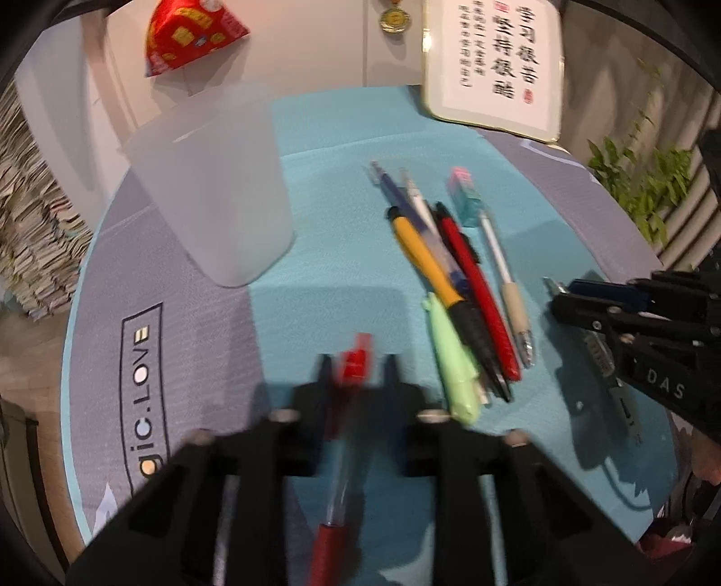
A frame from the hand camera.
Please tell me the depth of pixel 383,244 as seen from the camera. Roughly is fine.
Approximately 17 cm.
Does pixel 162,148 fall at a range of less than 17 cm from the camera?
Yep.
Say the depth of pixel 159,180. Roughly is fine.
Approximately 8 cm.
